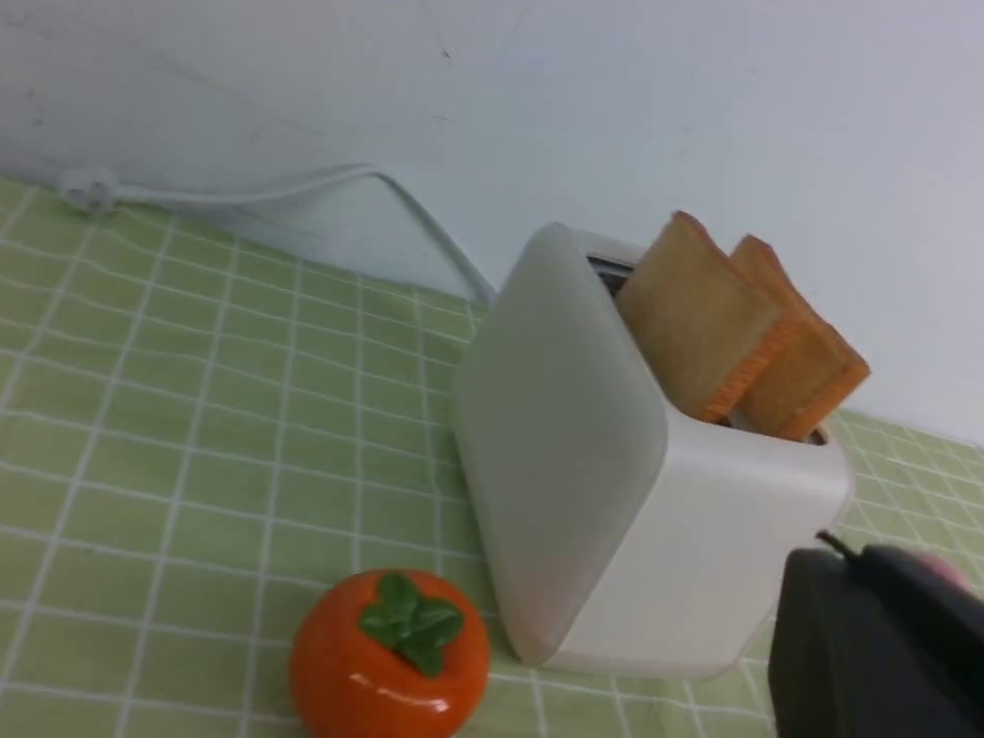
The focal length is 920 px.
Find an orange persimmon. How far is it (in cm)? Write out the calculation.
Location: (390, 649)
Opposite edges: (291, 653), (488, 653)
Span in pixels = 488 − 291 = 197 px
Physical span ≈ 8.6 cm
Distance = focal length × physical span / span in pixels = 920 × 8.6 / 197 = 40.2 cm
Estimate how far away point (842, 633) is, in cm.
9.5
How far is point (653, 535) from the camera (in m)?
0.42
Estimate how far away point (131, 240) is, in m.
0.66
